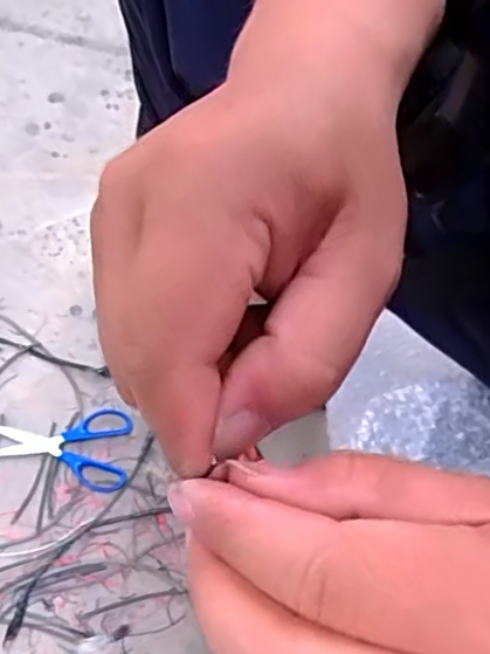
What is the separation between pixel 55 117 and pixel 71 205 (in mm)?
133

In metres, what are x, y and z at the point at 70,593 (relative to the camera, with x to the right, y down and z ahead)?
(-0.175, 0.269, 0.662)

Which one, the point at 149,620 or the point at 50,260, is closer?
the point at 149,620

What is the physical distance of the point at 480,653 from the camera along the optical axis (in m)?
0.120

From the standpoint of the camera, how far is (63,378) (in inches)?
29.62

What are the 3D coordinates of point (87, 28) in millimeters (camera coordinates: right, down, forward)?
(-211, -385, 972)

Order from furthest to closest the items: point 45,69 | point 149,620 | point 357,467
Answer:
point 45,69, point 149,620, point 357,467

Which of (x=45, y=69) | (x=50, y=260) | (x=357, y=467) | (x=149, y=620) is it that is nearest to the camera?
(x=357, y=467)

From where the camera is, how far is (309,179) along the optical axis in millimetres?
164

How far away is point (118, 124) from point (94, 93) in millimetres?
57

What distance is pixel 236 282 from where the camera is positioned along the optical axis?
0.507ft

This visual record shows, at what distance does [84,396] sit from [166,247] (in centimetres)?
62.3

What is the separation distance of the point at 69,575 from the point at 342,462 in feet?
1.916

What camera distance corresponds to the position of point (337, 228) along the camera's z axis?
0.172 metres

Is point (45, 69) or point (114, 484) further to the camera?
point (45, 69)

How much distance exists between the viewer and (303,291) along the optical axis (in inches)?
6.64

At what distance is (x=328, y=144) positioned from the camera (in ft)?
0.551

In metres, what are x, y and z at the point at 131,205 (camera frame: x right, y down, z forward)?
(-0.026, -0.027, 0.162)

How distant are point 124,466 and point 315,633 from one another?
613 millimetres

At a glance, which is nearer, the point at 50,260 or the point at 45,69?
the point at 50,260

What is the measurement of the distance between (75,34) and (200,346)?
93.0cm

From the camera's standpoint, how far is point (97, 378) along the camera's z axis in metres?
0.759

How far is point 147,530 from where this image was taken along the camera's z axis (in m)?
0.699
